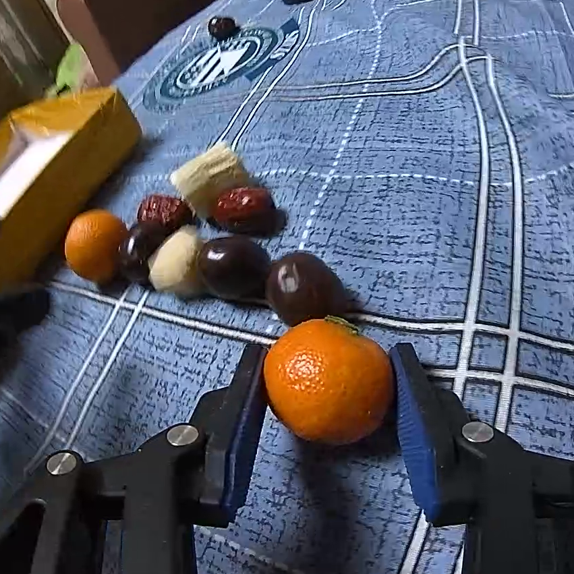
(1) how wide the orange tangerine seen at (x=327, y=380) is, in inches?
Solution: 1.3 inches
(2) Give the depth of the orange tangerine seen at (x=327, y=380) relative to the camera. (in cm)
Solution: 9.7 centimetres
